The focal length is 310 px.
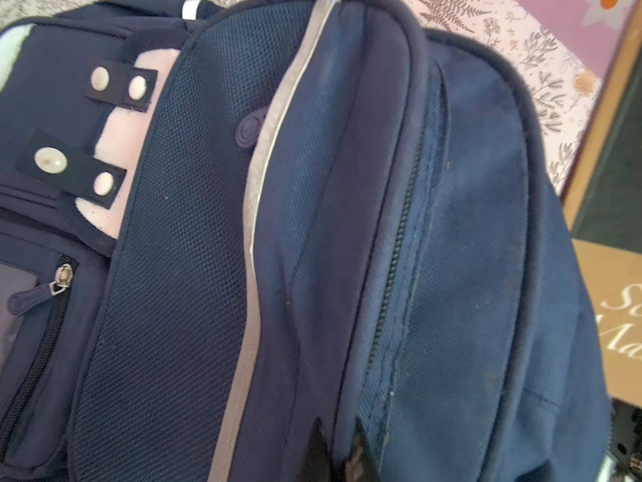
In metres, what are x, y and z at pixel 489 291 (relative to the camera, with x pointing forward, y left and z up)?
(0.083, -0.047, -0.013)

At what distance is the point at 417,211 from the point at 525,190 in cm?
3.2

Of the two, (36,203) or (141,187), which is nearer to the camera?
(141,187)

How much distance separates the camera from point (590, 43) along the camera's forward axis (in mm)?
402

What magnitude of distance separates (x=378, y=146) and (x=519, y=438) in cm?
9.0

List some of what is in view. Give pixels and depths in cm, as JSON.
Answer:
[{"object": "zip", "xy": [392, 272], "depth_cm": 7.8}]

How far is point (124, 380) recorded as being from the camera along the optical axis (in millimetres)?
142

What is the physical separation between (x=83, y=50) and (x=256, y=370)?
23.8cm

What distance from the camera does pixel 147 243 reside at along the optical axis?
0.155 meters

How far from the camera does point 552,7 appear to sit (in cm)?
41.1

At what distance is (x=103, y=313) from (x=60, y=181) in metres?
0.090

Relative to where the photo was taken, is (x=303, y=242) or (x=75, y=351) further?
(x=75, y=351)

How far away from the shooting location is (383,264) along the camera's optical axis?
76mm

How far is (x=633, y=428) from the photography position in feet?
0.872

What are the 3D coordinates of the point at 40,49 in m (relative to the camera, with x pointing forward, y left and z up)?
(0.230, 0.191, 0.123)

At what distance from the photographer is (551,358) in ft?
0.285

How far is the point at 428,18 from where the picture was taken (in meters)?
0.379

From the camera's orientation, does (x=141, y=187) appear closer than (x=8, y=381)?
Yes
